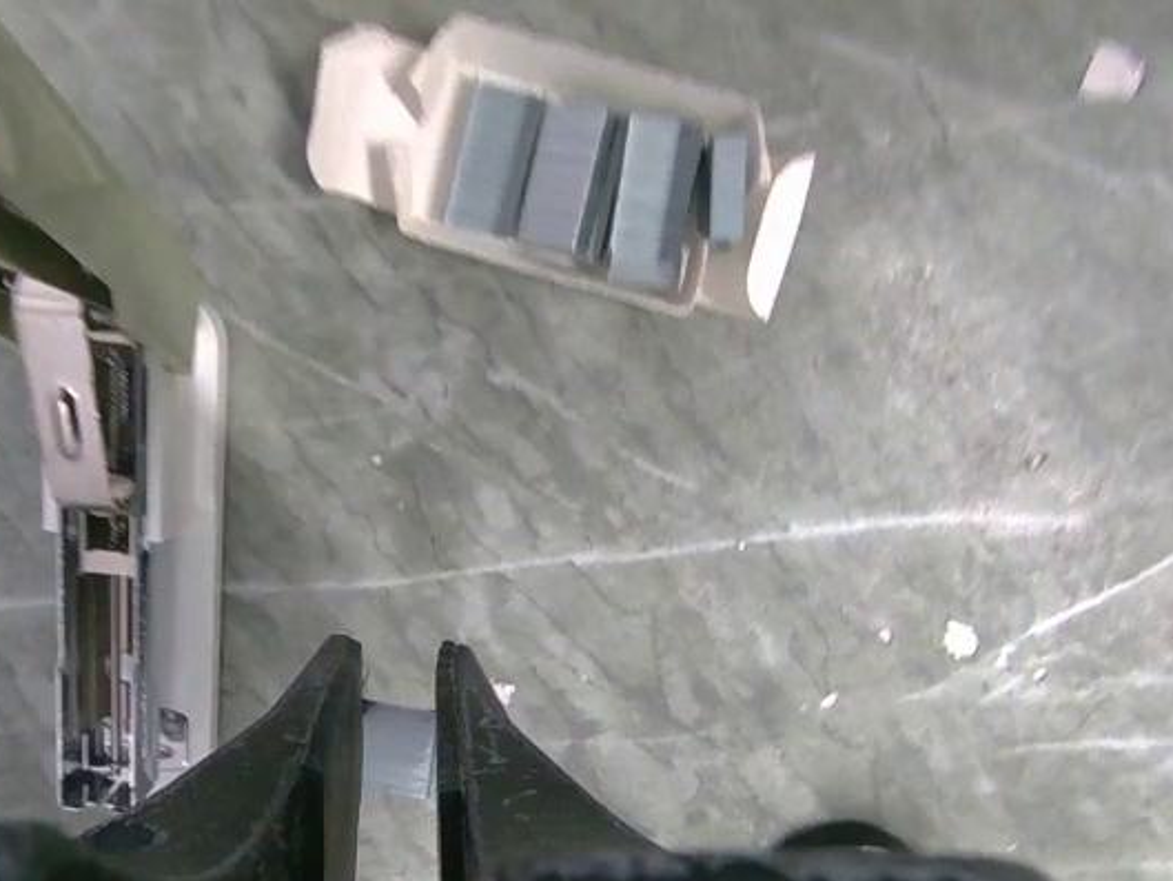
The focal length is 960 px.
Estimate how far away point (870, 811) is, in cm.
20.5
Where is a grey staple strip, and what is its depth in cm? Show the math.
Location: (504, 112)
Edges: (478, 232), (509, 89)
Apparent span = sqrt((509 - 478)^2 + (232 - 89)^2) = 146 px
Real span: about 2.5 cm
Depth = focal length * real span / apparent span = 960 * 2.5 / 146 = 16.4 cm
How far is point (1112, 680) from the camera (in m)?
0.195
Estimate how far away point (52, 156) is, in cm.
10.2
